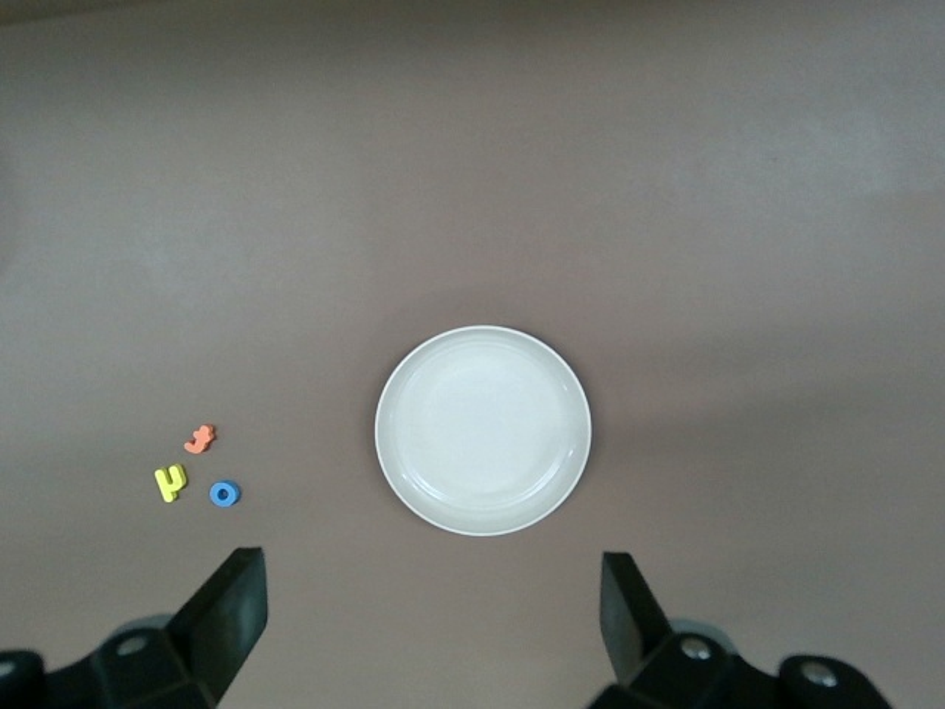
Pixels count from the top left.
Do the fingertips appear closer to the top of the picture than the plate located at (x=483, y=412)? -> no
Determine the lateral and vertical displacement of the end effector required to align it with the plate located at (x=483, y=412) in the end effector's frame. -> right: 2.1cm; down: 3.6cm
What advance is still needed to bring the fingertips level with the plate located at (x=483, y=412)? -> 37.4cm
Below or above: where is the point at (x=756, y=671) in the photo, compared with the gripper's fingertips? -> below
